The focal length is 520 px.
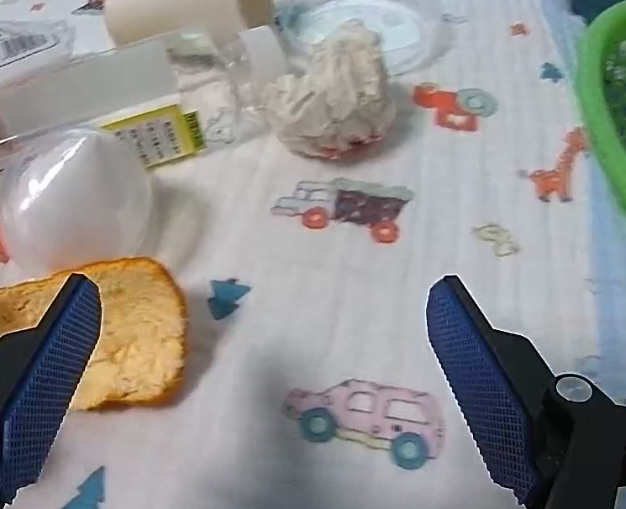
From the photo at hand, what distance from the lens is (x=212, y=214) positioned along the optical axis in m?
0.221

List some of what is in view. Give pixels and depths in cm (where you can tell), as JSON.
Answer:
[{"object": "clear dish", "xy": [368, 16]}, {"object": "peel", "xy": [124, 327], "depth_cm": 17.4}, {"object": "clear plastic bottle", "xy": [124, 91]}, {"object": "clear dome lid", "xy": [74, 201]}, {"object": "crumpled paper ball", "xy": [334, 100], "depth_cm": 19.8}, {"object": "green mesh basket", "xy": [599, 108]}]

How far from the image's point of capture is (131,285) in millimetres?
175

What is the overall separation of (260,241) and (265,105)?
0.061 metres

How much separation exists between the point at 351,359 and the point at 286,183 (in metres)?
0.087

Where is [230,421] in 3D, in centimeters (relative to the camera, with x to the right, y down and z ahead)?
(-2.7, 5.9, 17.2)

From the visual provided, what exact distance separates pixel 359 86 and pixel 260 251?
0.255 ft

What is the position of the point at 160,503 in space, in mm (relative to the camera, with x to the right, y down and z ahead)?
(-48, 86, 156)

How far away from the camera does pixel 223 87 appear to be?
26.8cm

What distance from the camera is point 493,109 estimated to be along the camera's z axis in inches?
9.56

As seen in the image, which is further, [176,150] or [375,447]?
[176,150]

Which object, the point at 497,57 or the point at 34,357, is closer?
the point at 34,357

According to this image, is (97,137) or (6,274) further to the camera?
(6,274)

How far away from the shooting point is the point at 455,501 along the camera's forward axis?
0.498ft

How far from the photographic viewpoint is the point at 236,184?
230 mm

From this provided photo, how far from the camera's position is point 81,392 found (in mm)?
166

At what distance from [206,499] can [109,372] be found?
0.055 meters

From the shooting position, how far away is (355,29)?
20.4 centimetres
